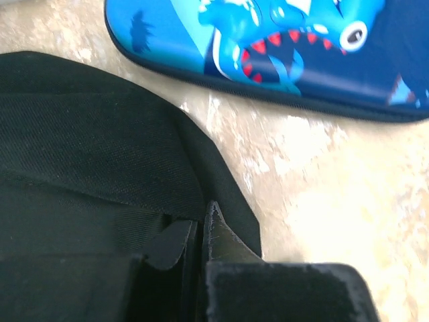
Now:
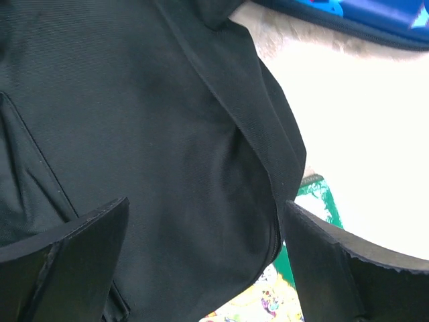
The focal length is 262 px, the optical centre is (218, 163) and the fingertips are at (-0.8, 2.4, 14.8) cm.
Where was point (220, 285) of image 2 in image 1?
out of view
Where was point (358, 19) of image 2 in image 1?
[320, 96]
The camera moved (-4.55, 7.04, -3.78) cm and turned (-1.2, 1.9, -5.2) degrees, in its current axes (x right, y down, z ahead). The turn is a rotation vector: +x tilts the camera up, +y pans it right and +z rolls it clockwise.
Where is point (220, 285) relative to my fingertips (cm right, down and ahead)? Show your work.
Same point in image 1: out of view, so can't triangulate
Depth ≈ 20.0 cm
Right of the camera = (x − centre x) × depth / focal length = (220 − 218) × 20.0 / 262 = 0.2 cm
Down from the camera = (y − centre y) × depth / focal length = (285 − 163) × 20.0 / 262 = 9.3 cm
From the fingertips = (right, down, depth) − fingertips = (0.2, 9.3, 20.0) − (-0.8, 2.4, 14.8) = (1.0, 6.9, 5.2) cm
Between the fingers? no
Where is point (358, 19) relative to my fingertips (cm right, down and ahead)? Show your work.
Same point in image 1: (320, 96)
Lens distortion: small
With the camera's turn undone = (320, 96) rotated by (1.2, -1.9, 5.2) degrees = (316, 100)
Disparity in y = 100 − 19 = 81 px
Pixels from centre = 100 − 163 = -63 px
Depth = (focal length × move down − pixels from centre × move ahead) / disparity = (262 × 7.04 − (-63) × (-3.78)) / 81 = (1844.48 − 238.14) / 81 = 1606.34 / 81 = 19.8 cm
Right of the camera ≈ 10.7 cm
Down from the camera ≈ -11.0 cm
From the fingertips = (right, down, depth) − fingertips = (10.7, -11.0, 19.8) − (-0.8, 2.4, 14.8) = (11.5, -13.4, 5.0) cm
Between the fingers? no
